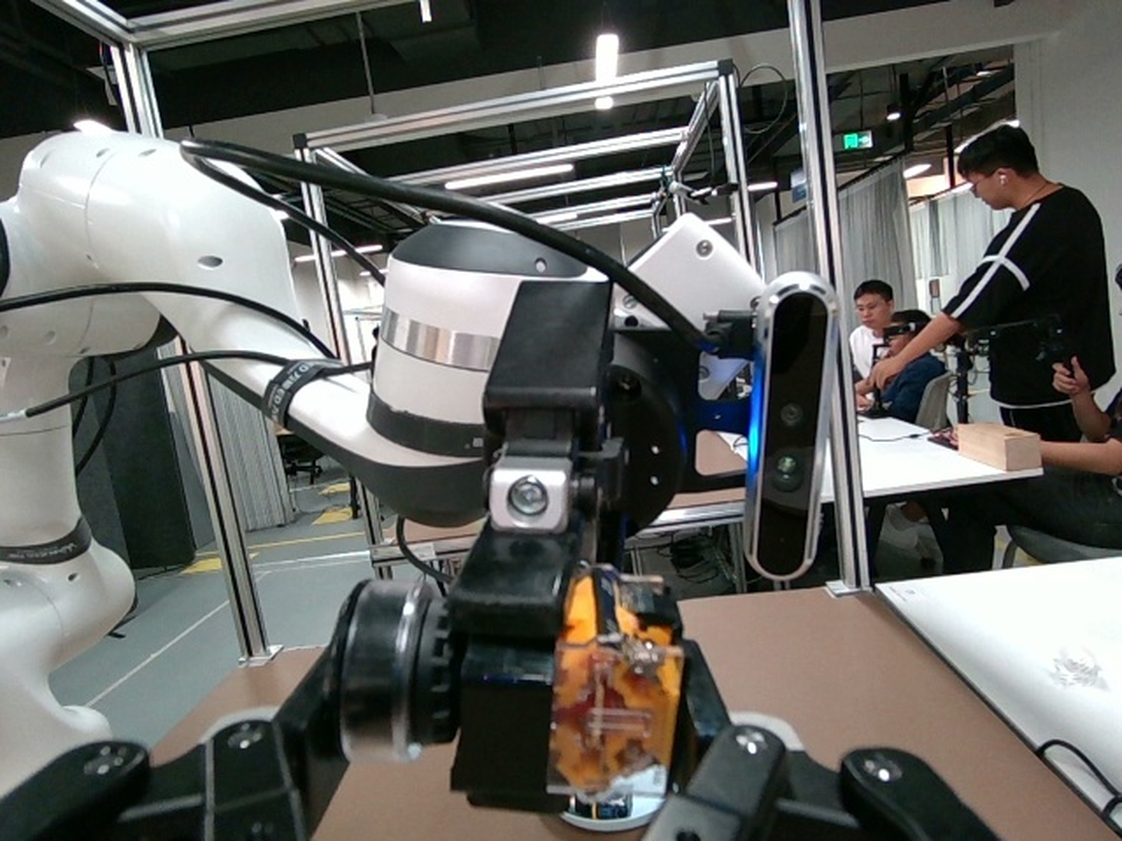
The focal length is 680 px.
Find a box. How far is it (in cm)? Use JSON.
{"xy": [1007, 447], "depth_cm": 190.6}
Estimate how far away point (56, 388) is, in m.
0.56
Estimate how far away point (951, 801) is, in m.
0.10
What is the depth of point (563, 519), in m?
0.14
